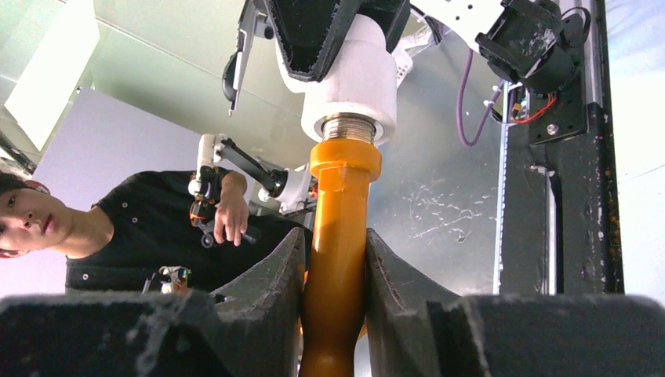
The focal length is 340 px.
Pixel (264, 118) is how far from the camera?
181 cm.

Which object, pixel (201, 145) or pixel (499, 118), has more distance to the camera?
Pixel (201, 145).

is pixel (337, 356) behind pixel (613, 143) depth-wise
No.

what depth is pixel (353, 25) at
13 cm.

How far back from the lens is pixel (107, 87)?
182 cm.

